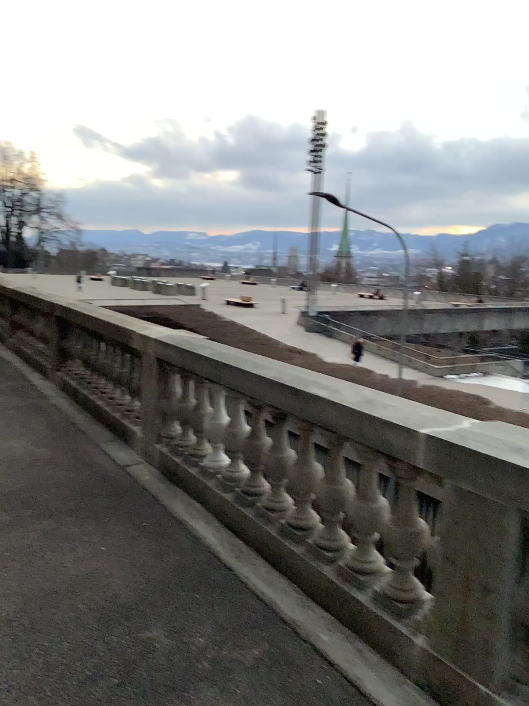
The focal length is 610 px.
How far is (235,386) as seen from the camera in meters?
3.91

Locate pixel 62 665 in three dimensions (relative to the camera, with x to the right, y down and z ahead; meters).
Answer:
(-0.82, 1.27, 2.51)

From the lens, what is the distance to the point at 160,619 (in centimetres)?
286

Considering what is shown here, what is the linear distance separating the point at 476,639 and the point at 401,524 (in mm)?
556

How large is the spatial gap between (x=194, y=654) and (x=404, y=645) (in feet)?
2.92

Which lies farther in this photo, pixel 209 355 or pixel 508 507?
pixel 209 355

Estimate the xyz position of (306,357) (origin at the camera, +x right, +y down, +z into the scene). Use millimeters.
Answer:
(247, 28, 3552)

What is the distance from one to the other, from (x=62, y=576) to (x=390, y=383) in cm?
195

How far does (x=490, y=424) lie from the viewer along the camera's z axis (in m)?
2.47

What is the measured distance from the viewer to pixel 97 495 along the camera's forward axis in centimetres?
424

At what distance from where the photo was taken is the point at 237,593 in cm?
314

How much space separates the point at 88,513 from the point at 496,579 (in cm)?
266

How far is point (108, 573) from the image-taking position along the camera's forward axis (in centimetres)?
323

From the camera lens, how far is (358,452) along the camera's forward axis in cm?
292

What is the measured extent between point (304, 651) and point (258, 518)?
1.03 metres

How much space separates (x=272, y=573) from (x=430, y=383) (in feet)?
4.40

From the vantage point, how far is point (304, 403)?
3.18 metres

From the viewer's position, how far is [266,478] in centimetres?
372

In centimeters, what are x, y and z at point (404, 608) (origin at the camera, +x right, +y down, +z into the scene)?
(62, 112, 271)
